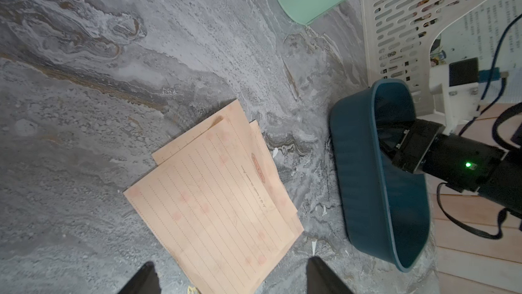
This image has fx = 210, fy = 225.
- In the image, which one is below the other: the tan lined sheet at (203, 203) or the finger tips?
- the finger tips
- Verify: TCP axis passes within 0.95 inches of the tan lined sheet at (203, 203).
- no
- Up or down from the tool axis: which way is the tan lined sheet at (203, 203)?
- down
